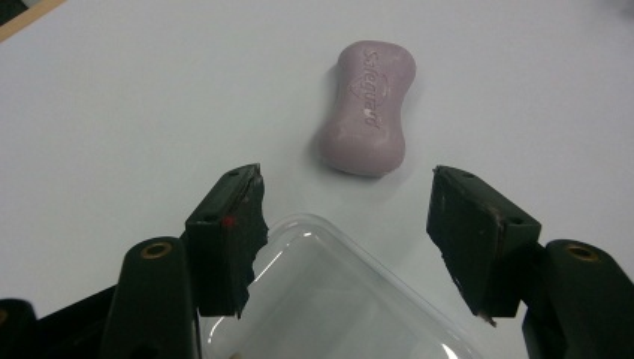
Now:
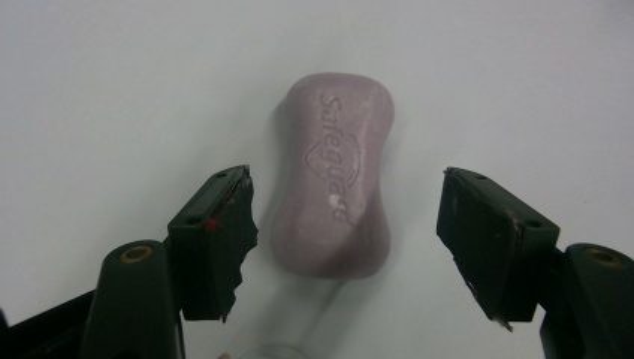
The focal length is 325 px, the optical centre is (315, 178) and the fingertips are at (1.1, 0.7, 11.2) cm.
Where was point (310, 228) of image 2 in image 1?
[349, 126]
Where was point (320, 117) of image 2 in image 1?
[363, 62]
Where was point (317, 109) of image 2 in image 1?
[361, 58]
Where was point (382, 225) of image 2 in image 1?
[399, 135]
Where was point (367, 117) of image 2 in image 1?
[395, 66]
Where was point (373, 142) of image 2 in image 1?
[398, 83]
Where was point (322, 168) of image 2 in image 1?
[361, 93]
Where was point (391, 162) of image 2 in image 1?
[411, 111]
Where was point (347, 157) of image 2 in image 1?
[379, 88]
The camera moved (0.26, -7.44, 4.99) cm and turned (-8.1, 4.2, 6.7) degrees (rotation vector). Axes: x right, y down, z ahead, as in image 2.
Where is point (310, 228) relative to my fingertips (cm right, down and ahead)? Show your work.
In image 1: (349, 126)
Lens distortion: small
Corrected for the turn = (349, 126) rotated by (8.1, -4.2, -6.7) degrees = (317, 76)
Shift in y = 76 - 228 = -152 px
Pixels from centre = 76 - 178 = -102 px
Depth = (focal length · move down - pixels from centre · move ahead) / shift = (325 · (-7.44) - (-102) · 4.99) / (-152) = (-2418 - (-508.98)) / (-152) = -1909.02 / (-152) = 12.6 cm
Right of the camera = (x - centre x) · depth / focal length = (310 - 315) · 12.6 / 325 = -0.2 cm
Down from the camera = (y - centre y) · depth / focal length = (228 - 178) · 12.6 / 325 = 1.9 cm
Offset = (right, down, depth) - fingertips = (-0.2, 1.9, 12.6) - (1.1, 0.7, 11.2) = (-1.3, 1.2, 1.4) cm
Between the fingers? maybe
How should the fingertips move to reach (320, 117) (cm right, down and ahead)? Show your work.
In image 1: (363, 62)
Lens distortion: small
Corrected for the turn = (363, 62) rotated by (8.1, -4.2, -6.7) degrees = (324, 4)
Shift in y = 4 - 117 = -113 px
Pixels from centre = 4 - 178 = -174 px
Depth = (focal length · move down - pixels from centre · move ahead) / shift = (325 · (-7.44) - (-174) · 4.99) / (-113) = (-2418 - (-868.26)) / (-113) = -1549.74 / (-113) = 13.7 cm
Right of the camera = (x - centre x) · depth / focal length = (320 - 315) · 13.7 / 325 = 0.2 cm
Down from the camera = (y - centre y) · depth / focal length = (117 - 178) · 13.7 / 325 = -2.6 cm
Offset = (right, down, depth) - fingertips = (0.2, -2.6, 13.7) - (1.1, 0.7, 11.2) = (-0.9, -3.3, 2.5) cm
Between the fingers? no
